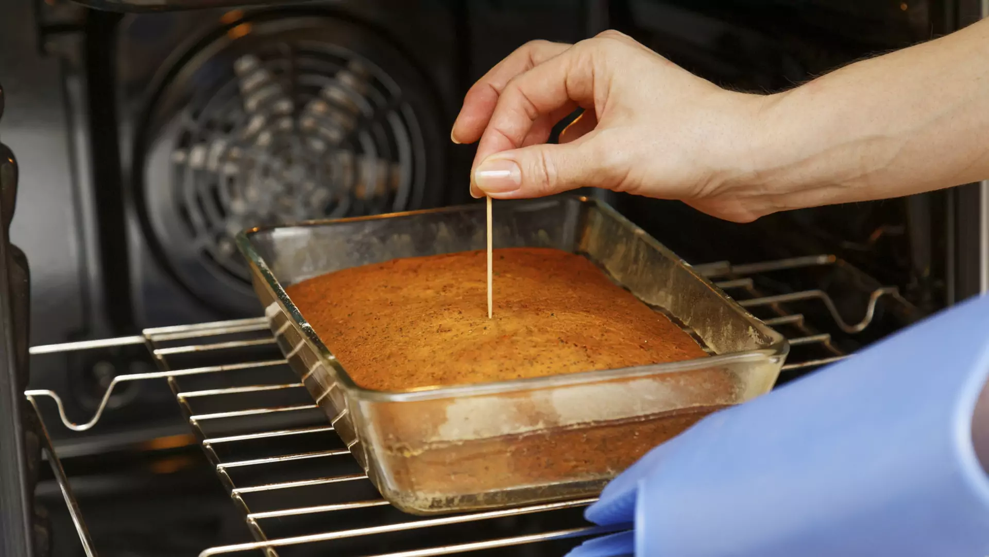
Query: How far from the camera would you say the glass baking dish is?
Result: Approx. 77.9 centimeters.
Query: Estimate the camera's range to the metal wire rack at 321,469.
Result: Approx. 106.9 centimeters.
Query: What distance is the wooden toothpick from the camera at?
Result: Approx. 90.4 centimeters.
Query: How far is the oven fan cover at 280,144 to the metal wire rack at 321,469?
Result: Approx. 21.0 centimeters.
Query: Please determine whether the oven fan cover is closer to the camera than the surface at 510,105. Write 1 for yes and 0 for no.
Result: 0
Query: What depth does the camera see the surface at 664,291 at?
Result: Approx. 95.1 centimeters.
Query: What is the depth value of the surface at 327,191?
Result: Approx. 110.1 centimeters.
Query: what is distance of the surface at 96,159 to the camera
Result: Approx. 104.0 centimeters.
